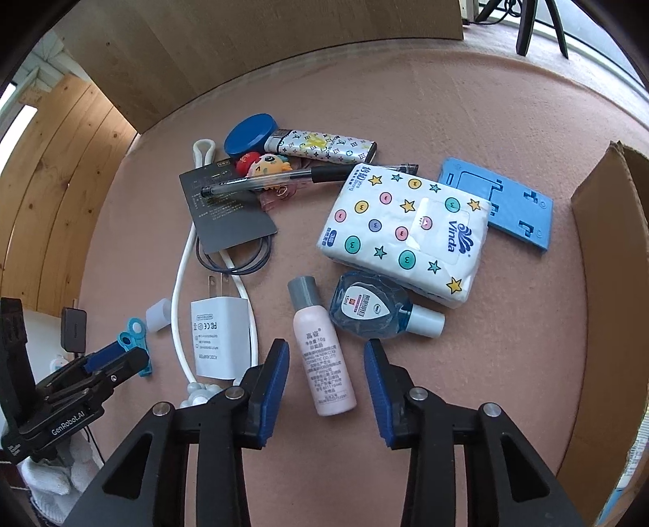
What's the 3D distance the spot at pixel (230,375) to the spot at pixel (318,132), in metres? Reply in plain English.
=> Between the spot at pixel (230,375) and the spot at pixel (318,132), the distance is 0.176 metres.
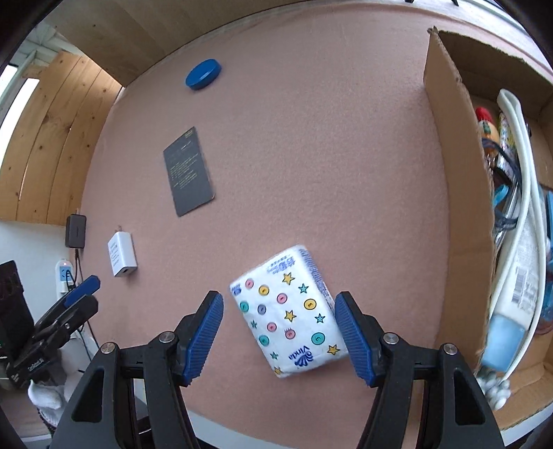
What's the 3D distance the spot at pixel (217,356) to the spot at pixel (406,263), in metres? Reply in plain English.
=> Between the spot at pixel (217,356) and the spot at pixel (406,263), the distance is 0.186 metres.
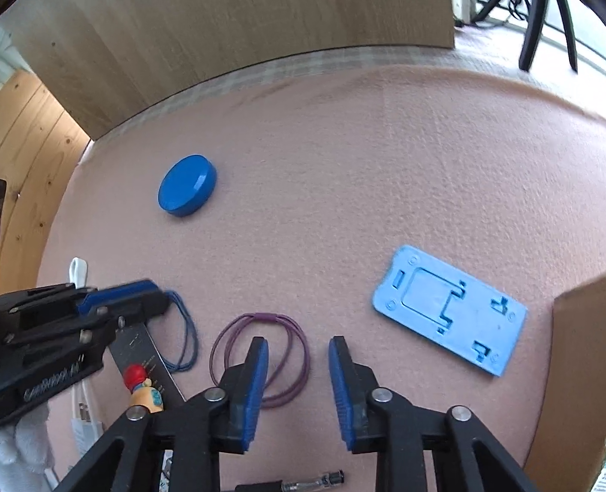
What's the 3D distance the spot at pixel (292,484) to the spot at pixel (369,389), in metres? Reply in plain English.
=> Between the spot at pixel (292,484) and the spot at pixel (369,389), the distance is 0.076 metres.
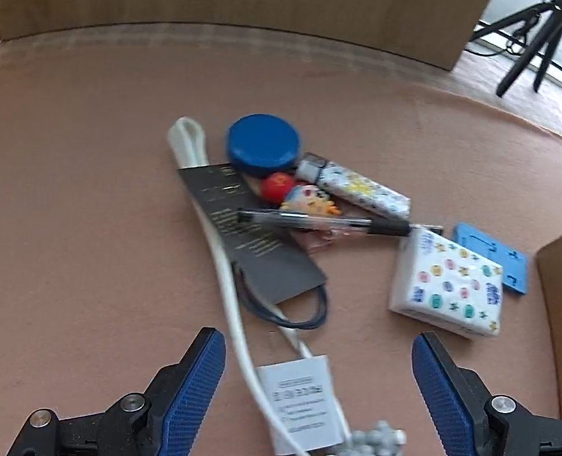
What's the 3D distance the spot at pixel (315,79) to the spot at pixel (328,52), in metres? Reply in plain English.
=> Between the spot at pixel (315,79) and the spot at pixel (328,52), the distance is 0.057 metres.
